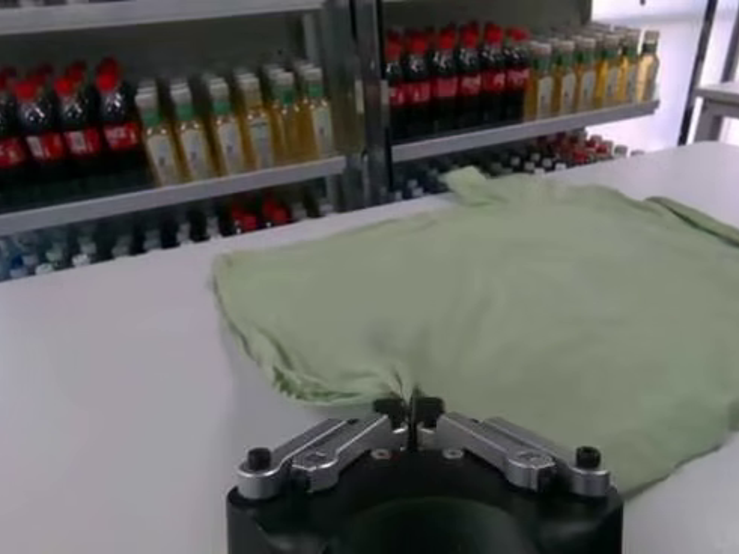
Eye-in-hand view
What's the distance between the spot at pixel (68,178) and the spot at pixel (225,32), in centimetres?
Straight-line distance, the spot at pixel (68,178) to the spot at pixel (225,32): 56.2 cm.
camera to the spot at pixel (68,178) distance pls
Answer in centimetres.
In camera coordinates, the spot at pixel (68,178) has a depth of 105.4 cm.
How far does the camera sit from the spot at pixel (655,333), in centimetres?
The spot at pixel (655,333) appears at a camera distance of 40.5 cm.
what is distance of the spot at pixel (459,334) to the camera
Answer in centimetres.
The range from the camera to the spot at pixel (459,334) is 43.1 cm.
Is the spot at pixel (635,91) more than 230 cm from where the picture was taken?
Nope
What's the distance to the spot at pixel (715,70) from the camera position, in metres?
The distance between the lens and the spot at pixel (715,70) is 2.375 m.
